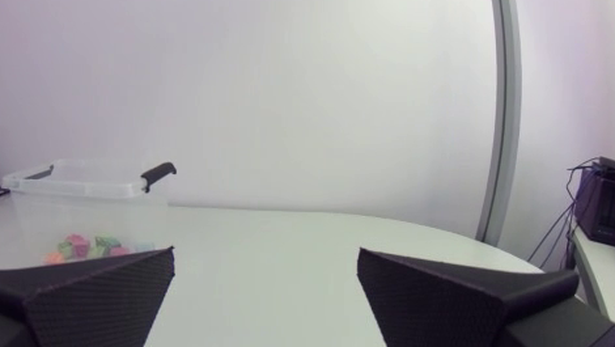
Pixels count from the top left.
Operator: distance camera pixel 276,314
Answer in centimetres.
Robot: About 38 centimetres.
Operator: how far between pixel 58,4 and pixel 313,87
Answer in centimetres.
Robot: About 87 centimetres.
Operator: Depth reading at pixel 148,328 (centimetres)?
Robot: About 7 centimetres.
Operator: Q: distance between pixel 333,224 and pixel 245,87 (centimetres)?
Robot: About 41 centimetres.
Operator: At what distance from the camera does pixel 333,224 appear (centimetres)?
Robot: About 73 centimetres.
Operator: the depth at pixel 58,4 (centimetres)?
Robot: About 57 centimetres.
Operator: What's the 3D distance pixel 276,314 to pixel 387,236 (centimetres)?
Robot: About 38 centimetres.
